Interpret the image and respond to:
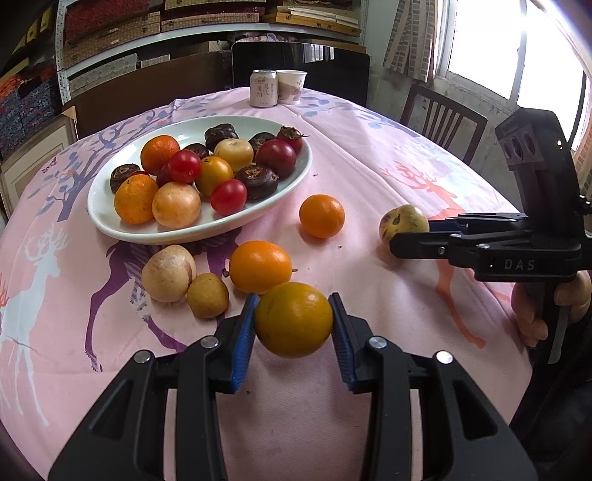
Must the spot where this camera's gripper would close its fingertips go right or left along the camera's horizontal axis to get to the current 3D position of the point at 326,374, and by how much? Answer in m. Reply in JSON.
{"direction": "right", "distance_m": 0.020}

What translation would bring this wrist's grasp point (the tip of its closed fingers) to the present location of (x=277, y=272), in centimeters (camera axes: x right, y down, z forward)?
(-0.9, -1.7, 0.9)

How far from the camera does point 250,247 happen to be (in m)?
0.142

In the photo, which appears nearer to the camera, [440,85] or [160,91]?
[160,91]

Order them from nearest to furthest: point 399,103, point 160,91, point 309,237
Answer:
point 309,237 < point 160,91 < point 399,103

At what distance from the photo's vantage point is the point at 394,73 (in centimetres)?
113.2

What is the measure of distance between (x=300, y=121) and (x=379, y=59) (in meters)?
1.471

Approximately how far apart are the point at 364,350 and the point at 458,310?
125mm

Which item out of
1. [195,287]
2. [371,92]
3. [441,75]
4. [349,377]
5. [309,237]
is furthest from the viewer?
[371,92]

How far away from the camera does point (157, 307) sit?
0.138 meters

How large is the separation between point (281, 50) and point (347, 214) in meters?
2.914

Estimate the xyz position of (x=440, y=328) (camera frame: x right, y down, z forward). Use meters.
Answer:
(0.108, 0.062, 0.133)

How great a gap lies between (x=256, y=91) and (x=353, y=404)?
552 mm

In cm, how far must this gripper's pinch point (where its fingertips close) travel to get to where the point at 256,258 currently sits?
3.4

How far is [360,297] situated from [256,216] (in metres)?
0.097

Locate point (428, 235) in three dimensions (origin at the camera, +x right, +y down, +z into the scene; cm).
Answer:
(9.2, -0.6, 13.6)

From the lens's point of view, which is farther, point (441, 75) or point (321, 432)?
point (441, 75)

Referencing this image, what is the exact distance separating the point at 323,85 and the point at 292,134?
4.233ft

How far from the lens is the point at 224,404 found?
10.1 cm

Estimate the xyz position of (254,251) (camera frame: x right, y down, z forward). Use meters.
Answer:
(-0.024, 0.005, 0.139)

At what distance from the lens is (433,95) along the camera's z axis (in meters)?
0.644

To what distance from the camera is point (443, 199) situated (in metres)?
0.249

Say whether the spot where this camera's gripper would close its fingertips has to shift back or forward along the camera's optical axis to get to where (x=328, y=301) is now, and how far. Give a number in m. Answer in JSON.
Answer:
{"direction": "back", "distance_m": 0.025}

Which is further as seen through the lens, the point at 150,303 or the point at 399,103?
the point at 399,103

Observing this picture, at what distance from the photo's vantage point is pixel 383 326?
13.7 centimetres

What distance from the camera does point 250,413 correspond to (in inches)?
3.91

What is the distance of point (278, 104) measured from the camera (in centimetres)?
47.2
